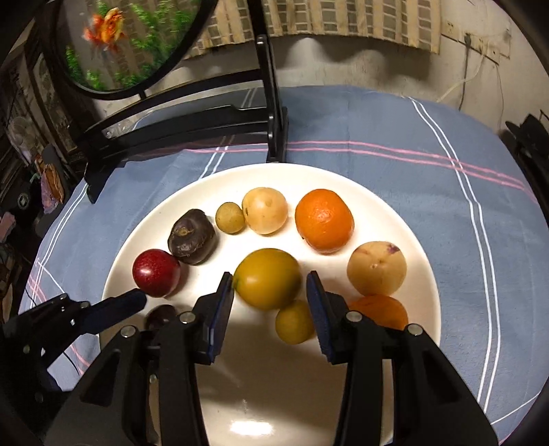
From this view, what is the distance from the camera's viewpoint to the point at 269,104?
0.655 ft

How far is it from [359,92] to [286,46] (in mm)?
540

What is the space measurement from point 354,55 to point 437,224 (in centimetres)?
77.3

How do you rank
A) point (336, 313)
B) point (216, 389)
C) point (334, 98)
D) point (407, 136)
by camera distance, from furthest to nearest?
point (334, 98) → point (407, 136) → point (216, 389) → point (336, 313)

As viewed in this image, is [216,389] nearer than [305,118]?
Yes

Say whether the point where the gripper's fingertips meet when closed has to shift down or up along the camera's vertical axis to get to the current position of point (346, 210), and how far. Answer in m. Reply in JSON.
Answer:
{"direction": "up", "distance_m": 0.046}

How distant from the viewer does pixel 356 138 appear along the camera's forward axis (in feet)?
0.74

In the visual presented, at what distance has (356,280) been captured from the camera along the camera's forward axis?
0.413 feet

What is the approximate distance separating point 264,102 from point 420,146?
26.5 centimetres

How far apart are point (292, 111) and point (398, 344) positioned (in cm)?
31.5

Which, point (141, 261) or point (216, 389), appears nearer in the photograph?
point (216, 389)

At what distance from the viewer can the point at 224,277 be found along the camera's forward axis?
0.11 meters

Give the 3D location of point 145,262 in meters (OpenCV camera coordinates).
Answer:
(-0.094, 0.029, 0.135)

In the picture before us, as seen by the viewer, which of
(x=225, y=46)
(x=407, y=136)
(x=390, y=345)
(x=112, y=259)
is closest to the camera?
(x=390, y=345)

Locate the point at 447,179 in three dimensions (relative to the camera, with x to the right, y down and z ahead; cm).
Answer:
(19.0, -4.8, 16.5)

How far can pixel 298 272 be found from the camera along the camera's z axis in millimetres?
124

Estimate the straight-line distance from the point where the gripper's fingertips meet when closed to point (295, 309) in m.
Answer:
0.02

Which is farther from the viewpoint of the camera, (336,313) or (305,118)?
(305,118)

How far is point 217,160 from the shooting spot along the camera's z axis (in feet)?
0.86

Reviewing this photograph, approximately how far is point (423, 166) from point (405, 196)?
0.06m

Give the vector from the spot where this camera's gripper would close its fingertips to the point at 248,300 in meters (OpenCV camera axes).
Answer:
(-0.014, 0.006, -0.017)

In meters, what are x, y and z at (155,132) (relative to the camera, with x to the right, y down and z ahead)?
(-0.169, -0.134, 0.254)

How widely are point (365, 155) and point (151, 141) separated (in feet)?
0.97

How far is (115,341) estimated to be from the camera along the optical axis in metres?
0.05

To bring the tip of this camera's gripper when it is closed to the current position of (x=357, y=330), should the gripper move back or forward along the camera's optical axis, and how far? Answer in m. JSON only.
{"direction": "back", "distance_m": 0.062}

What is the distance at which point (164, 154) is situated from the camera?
29.7 cm

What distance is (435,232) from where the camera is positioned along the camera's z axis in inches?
5.63
